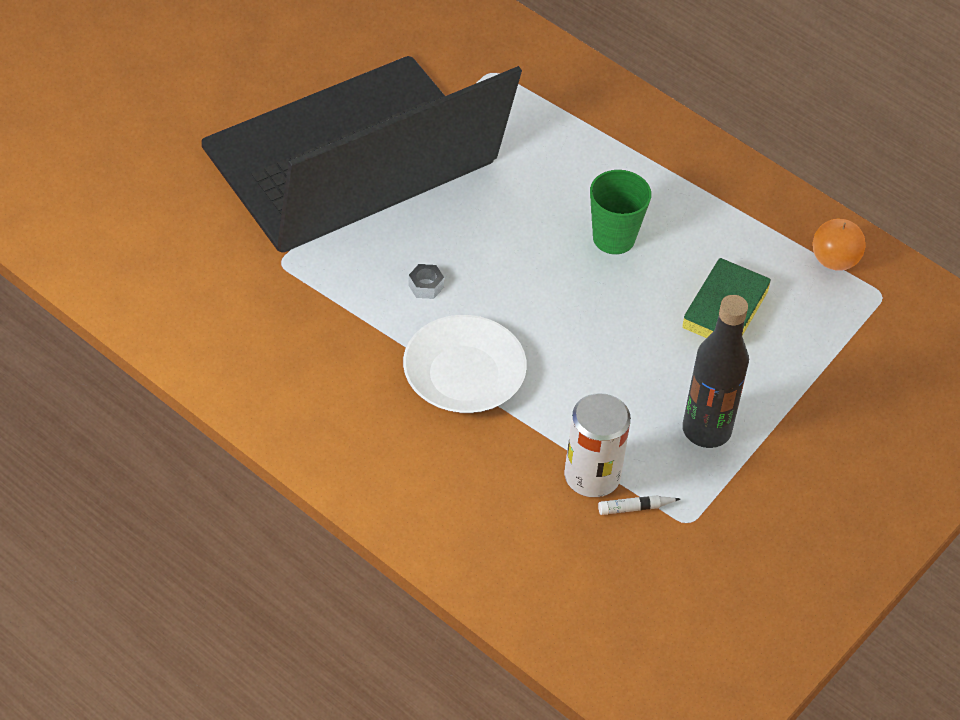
[INFO] range to the cup at pixel <618, 209>: 2.71m.
[INFO] point <418, 286>–the cup at pixel <618, 209> distance: 0.29m.
[INFO] the laptop at pixel <361, 158> distance to camera: 2.57m.
[INFO] point <701, 386> camera depth: 2.44m.
[INFO] line length the laptop at pixel <361, 158> to the plate at pixel <464, 363>: 0.28m.
[INFO] the plate at pixel <464, 363> distance from lens: 2.57m.
